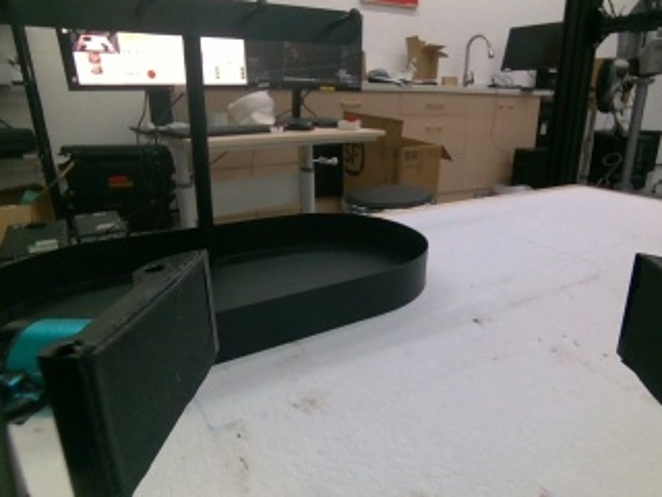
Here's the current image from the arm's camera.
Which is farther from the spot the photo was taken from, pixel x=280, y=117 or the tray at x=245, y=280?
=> Pixel x=280, y=117.
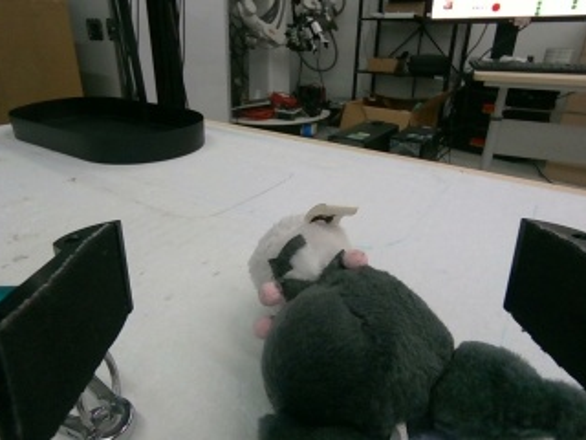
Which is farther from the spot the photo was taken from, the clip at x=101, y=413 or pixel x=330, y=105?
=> Pixel x=330, y=105.
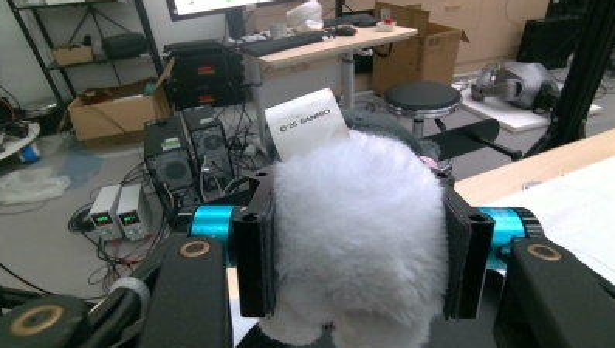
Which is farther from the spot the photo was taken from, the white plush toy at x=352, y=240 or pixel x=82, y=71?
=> Pixel x=82, y=71.
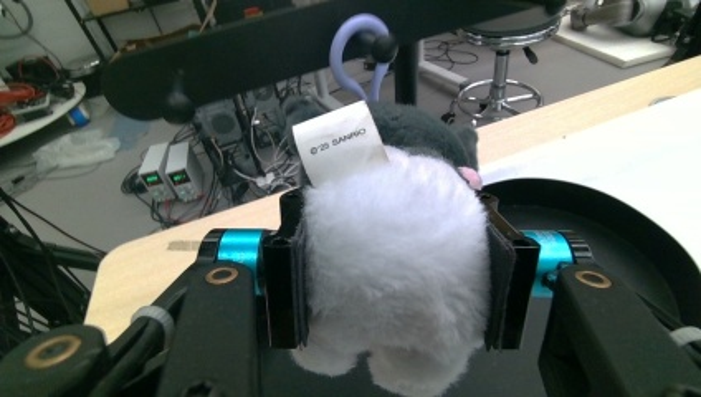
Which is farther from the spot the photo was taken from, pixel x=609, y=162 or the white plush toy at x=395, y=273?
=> Pixel x=609, y=162.
